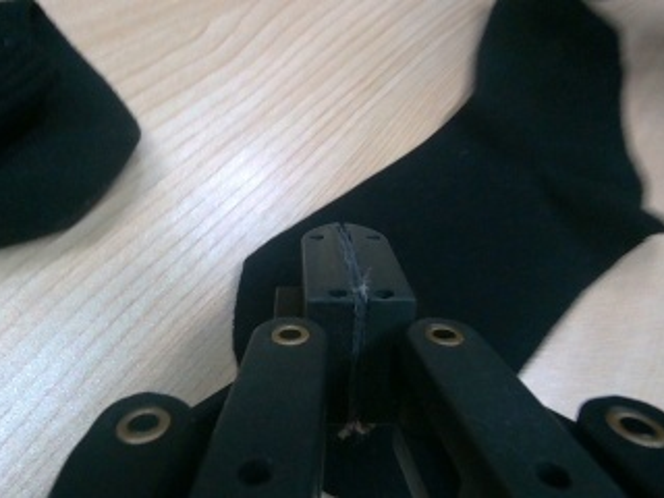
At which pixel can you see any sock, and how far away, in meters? (x=503, y=229), 0.171 metres
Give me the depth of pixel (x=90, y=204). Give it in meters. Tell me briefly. Maybe 0.139 metres.
